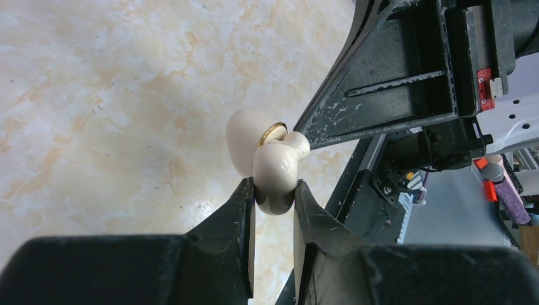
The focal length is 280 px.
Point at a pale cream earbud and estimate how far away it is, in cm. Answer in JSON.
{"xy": [268, 150], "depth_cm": 12.2}
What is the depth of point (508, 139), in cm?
36.3
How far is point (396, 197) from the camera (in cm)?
47.8
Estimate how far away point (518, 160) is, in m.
1.09
